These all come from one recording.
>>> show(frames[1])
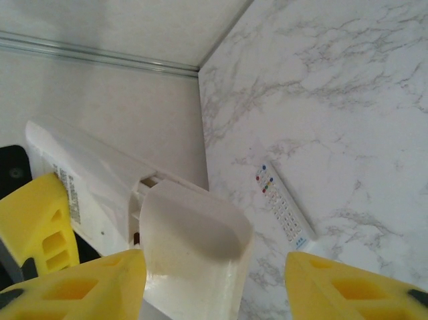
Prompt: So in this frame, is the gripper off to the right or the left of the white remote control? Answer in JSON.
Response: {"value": "left"}

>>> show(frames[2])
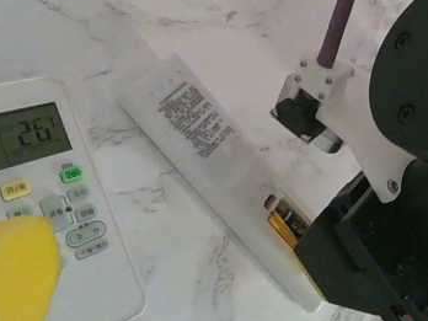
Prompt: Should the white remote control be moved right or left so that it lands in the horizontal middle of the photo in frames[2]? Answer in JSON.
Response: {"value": "right"}

